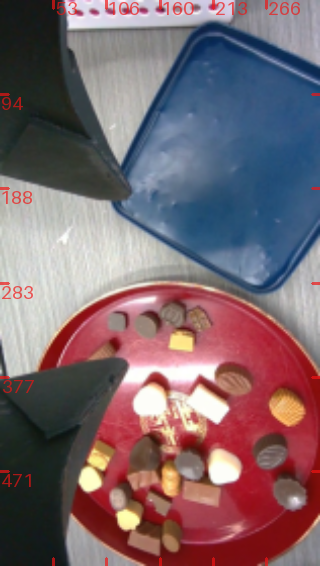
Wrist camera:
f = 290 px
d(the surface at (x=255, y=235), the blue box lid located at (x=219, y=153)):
82 millimetres
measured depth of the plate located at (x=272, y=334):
271 millimetres
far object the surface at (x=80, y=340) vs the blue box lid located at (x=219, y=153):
the surface at (x=80, y=340)
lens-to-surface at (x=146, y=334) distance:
279 millimetres
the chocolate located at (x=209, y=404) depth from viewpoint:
274 millimetres
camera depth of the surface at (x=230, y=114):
260 millimetres
